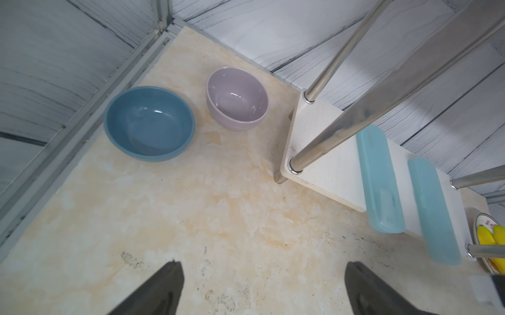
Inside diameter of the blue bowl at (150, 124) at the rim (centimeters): 10.9
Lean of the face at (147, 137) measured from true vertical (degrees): 87
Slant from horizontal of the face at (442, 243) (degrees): 8
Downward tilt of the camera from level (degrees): 59
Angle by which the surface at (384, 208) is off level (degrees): 7
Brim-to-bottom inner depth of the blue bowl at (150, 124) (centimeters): 3.5
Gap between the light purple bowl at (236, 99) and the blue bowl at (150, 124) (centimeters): 2.5
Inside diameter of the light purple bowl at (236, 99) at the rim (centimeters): 10.5
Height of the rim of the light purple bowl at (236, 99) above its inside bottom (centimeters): 5.0
